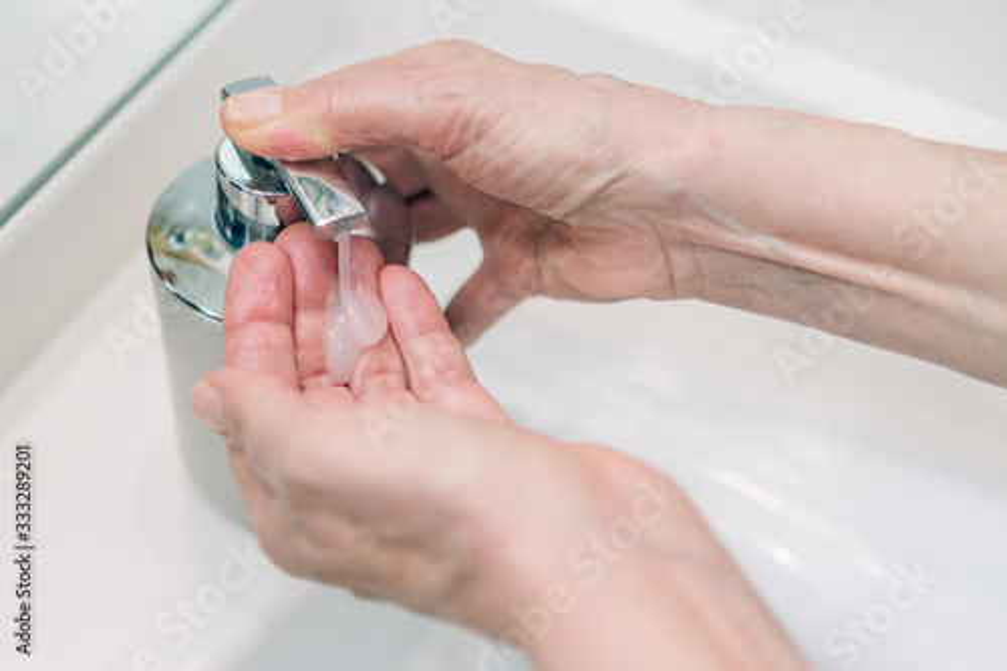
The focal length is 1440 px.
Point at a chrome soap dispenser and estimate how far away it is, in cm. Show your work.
Position in the image: (212, 246)
Edge pixels: (184, 460), (272, 85)
Span in the image = sqrt((272 - 184)^2 + (460 - 85)^2) = 385 px
True span ≈ 12.0 cm
Distance = focal length * true span / span in the image = 1440 * 12.0 / 385 = 44.9 cm
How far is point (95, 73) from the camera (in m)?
0.50
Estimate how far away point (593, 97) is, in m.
0.48
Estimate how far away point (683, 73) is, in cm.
58.5
